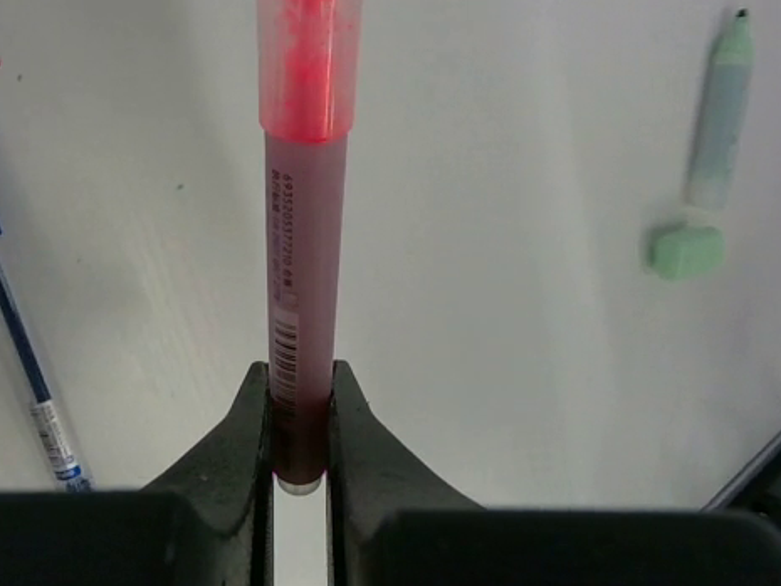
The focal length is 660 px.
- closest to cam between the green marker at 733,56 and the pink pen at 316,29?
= pink pen
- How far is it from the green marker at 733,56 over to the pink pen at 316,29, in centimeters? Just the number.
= 34.3
